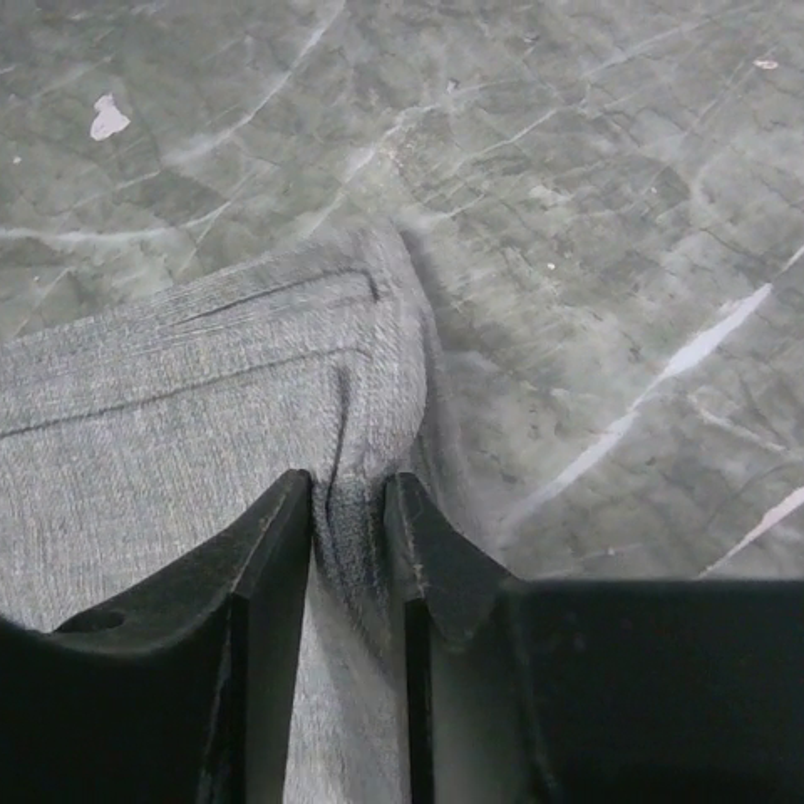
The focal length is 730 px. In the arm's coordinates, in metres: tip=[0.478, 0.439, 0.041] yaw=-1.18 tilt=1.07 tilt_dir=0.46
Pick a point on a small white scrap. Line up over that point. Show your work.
Small white scrap: pixel (109, 124)
Where the gripper would land: (353, 491)
Gap right in the image: about -0.069 m
Gap up in the image: about 0.099 m
Image right, in the arm's axes = (cos(yaw), sin(yaw)) = (cos(-1.18), sin(-1.18)) = (0.381, -0.925)
Image up, in the arm's axes = (-sin(yaw), cos(yaw)) = (0.925, 0.381)
Move = gap right * image right + gap up * image up = -0.069 * (0.381, -0.925) + 0.099 * (0.925, 0.381) = (0.065, 0.102) m
Target = tip + move = (0.478, 0.439) + (0.065, 0.102) = (0.543, 0.541) m
Length of the move = sqrt(0.065^2 + 0.102^2) = 0.121 m
Lined up already (within 0.02 m)? 0.121 >= 0.02, so no
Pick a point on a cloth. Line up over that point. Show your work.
Cloth: pixel (0, 484)
Where the gripper would land: (353, 491)
Gap right in the image: about -0.090 m
Gap up in the image: about 0.002 m
Image right, in the arm's axes = (cos(yaw), sin(yaw)) = (cos(-1.18), sin(-1.18)) = (0.381, -0.925)
Image up, in the arm's axes = (-sin(yaw), cos(yaw)) = (0.925, 0.381)
Move = gap right * image right + gap up * image up = -0.090 * (0.381, -0.925) + 0.002 * (0.925, 0.381) = (-0.032, 0.084) m
Target = tip + move = (0.478, 0.439) + (-0.032, 0.084) = (0.446, 0.523) m
Length of the move = sqrt((-0.032)^2 + 0.084^2) = 0.090 m
Lined up already (within 0.02 m)? 0.090 >= 0.02, so no
